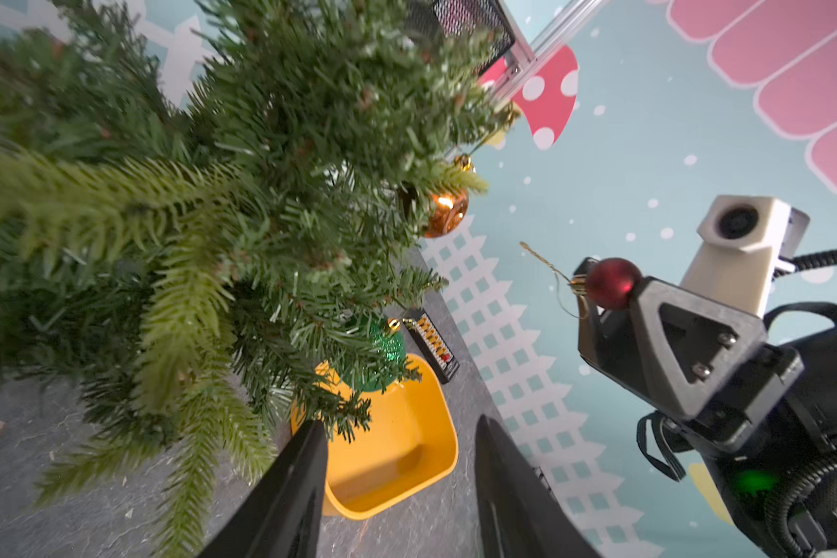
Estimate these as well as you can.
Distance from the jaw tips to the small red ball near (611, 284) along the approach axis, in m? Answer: 0.101m.
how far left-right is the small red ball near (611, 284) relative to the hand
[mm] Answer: 122mm to the right.
